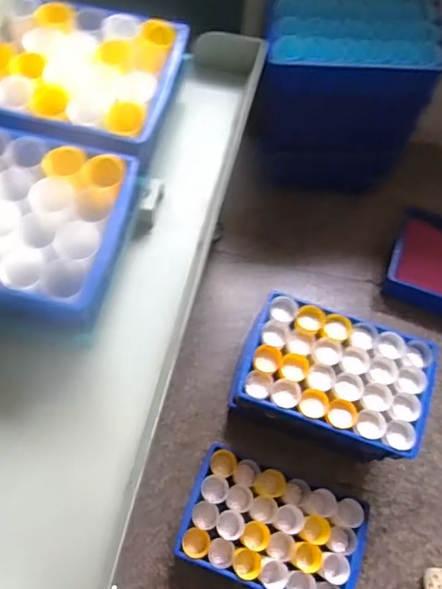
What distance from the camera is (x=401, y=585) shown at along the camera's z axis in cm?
122.4

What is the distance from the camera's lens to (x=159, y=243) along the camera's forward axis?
111.7 centimetres

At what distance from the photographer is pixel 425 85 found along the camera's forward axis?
53.43 inches

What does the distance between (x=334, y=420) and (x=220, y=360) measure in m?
0.411

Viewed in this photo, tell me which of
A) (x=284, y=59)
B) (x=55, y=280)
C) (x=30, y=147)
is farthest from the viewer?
(x=284, y=59)

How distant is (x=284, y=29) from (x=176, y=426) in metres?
1.021

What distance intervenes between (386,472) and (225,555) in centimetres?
47.1

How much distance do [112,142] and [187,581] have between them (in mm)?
979

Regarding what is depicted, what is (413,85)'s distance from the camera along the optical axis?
136.9 cm

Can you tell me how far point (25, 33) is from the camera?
0.933 metres

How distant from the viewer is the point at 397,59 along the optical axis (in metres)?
1.259

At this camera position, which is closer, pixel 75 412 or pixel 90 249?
pixel 90 249

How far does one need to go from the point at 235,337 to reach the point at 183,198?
0.486m

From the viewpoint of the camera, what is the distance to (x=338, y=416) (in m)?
1.117

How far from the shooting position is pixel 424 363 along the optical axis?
116.6cm

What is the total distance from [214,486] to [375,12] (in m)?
1.218

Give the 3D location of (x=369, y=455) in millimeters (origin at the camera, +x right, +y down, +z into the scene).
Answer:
(350, 385, 1234)

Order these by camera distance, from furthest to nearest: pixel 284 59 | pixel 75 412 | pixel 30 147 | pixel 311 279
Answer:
pixel 311 279, pixel 284 59, pixel 75 412, pixel 30 147

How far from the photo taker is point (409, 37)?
1264 mm

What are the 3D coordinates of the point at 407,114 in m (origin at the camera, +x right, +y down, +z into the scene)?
(0.486, -0.471, 1.422)

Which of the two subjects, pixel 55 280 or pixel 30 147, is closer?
pixel 55 280

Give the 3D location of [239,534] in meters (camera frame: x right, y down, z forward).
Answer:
(0.043, 0.552, 1.158)

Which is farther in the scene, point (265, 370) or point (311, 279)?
point (311, 279)
